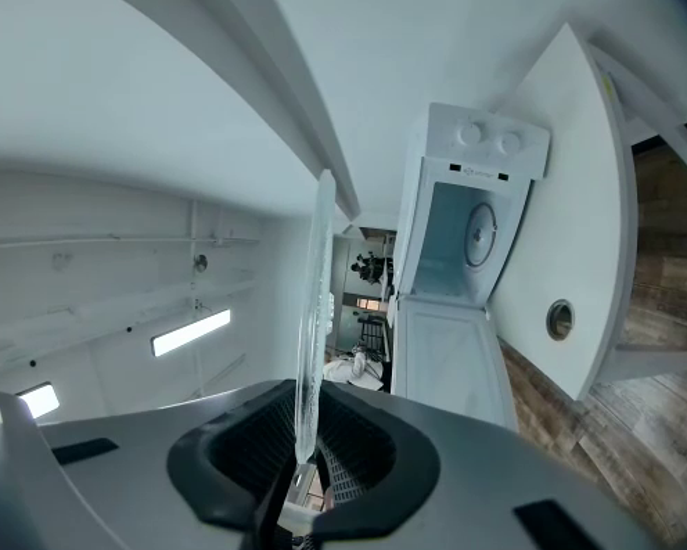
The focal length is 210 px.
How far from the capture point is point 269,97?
50.6 centimetres

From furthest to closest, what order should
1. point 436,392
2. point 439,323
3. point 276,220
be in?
point 276,220 → point 439,323 → point 436,392

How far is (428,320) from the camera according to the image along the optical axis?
487mm

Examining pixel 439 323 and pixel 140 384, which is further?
pixel 140 384

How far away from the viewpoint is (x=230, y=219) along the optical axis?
2.772 meters

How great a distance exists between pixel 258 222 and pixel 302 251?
3.135ft

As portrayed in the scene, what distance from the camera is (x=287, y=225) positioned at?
11.010ft

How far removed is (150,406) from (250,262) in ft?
9.096

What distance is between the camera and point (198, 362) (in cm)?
265.9

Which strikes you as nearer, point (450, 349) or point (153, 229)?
point (450, 349)

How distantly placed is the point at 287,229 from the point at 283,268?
675mm

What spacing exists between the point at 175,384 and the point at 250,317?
1.782m

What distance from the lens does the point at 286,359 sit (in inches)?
149.09

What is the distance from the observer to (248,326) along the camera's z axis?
146.67 inches

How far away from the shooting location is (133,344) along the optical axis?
1.580 m

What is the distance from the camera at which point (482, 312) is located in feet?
1.668

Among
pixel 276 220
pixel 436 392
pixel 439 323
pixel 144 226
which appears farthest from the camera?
pixel 276 220

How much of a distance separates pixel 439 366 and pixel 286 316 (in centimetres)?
352.9

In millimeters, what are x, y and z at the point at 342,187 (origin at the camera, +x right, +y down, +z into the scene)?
(5, -719, 1654)

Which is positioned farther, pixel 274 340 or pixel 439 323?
pixel 274 340

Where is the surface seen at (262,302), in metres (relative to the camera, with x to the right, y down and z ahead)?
(-1.489, 0.516, 3.634)

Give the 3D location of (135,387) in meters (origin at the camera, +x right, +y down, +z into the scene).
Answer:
(-2.416, 1.358, 1.550)

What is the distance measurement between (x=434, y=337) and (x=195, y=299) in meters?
3.020
